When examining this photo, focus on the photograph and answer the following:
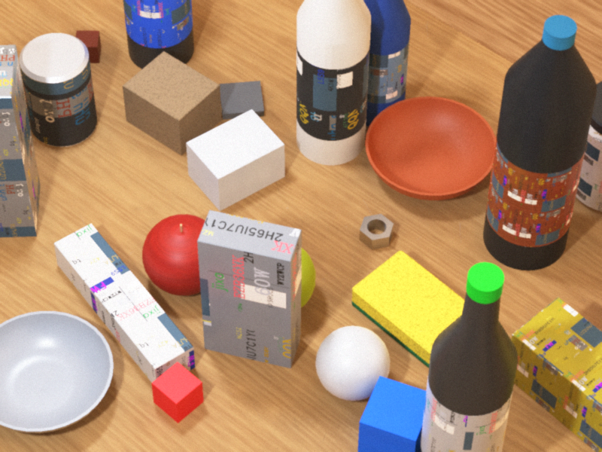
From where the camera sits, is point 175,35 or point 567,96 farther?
point 175,35

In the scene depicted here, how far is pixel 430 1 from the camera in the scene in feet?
10.953

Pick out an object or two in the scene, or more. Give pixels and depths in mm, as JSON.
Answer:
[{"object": "box", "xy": [235, 160], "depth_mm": 1814}]

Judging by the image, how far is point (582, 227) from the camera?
1.829 meters

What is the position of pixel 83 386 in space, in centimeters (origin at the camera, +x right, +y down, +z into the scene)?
(-21.4, 15.7, 169.4)

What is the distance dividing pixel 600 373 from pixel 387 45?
16.74 inches

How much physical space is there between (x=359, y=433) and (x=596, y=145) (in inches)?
15.73

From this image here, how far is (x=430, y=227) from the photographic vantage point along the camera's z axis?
5.998ft

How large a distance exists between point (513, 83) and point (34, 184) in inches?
20.57

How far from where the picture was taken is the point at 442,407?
151.3 centimetres

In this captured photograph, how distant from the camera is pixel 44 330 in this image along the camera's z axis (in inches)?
67.71

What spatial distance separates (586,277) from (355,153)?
288mm

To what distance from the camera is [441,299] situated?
173.3cm

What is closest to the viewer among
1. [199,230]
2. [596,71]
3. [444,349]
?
[444,349]

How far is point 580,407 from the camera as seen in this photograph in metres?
1.630

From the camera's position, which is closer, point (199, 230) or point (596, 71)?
point (199, 230)

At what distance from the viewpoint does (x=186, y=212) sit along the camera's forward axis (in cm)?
183.9

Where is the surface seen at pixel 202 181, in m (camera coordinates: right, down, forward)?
(-0.105, -0.047, 1.842)
